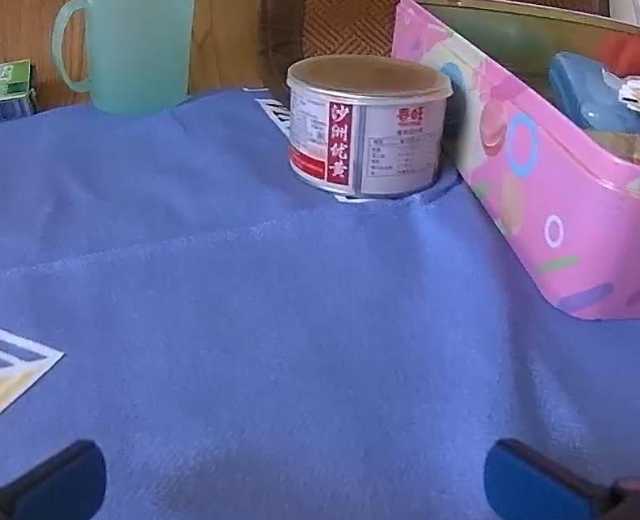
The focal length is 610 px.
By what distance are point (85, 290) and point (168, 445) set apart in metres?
0.082

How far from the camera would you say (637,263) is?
20.3 centimetres

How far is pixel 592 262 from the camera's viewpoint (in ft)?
0.681

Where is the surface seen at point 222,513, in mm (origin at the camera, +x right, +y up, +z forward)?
(-25, -66, 146)

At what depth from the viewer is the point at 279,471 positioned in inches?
6.24

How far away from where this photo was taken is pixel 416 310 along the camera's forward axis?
21.5 cm

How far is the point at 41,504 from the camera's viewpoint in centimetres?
9.2

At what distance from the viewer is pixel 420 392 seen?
0.183 meters

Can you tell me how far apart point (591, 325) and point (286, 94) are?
0.925 ft

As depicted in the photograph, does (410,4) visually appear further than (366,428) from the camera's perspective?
Yes

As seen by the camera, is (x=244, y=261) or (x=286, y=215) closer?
(x=244, y=261)

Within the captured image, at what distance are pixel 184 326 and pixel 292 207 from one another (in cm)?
8.8

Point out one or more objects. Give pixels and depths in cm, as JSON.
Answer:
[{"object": "blue patterned tablecloth", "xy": [272, 316], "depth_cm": 21.1}]

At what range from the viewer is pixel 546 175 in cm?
22.3

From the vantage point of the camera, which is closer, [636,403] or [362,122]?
[636,403]

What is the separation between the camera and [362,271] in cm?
23.4

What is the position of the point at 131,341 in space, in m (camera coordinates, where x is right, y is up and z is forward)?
(-0.064, -0.027, 0.197)

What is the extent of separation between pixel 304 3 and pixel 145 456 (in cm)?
38.8
